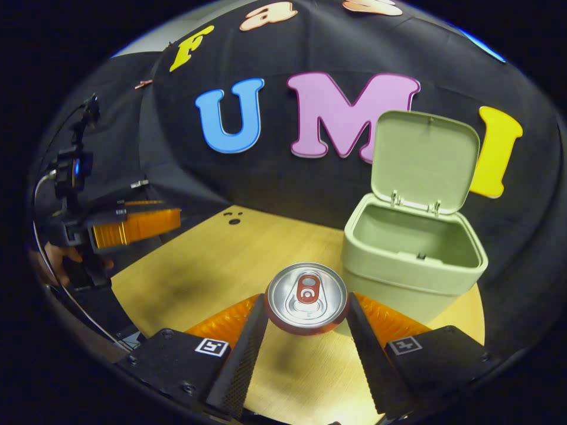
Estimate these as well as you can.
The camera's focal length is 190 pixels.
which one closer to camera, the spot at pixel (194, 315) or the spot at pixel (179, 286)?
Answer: spot at pixel (194, 315)
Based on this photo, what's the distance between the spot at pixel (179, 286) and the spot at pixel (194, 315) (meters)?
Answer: 0.131
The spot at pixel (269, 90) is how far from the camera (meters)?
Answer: 0.446
